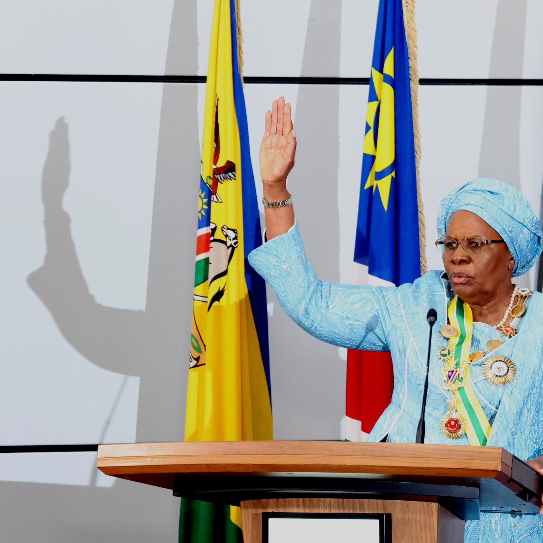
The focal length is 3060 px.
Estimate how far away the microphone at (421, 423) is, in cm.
547.0
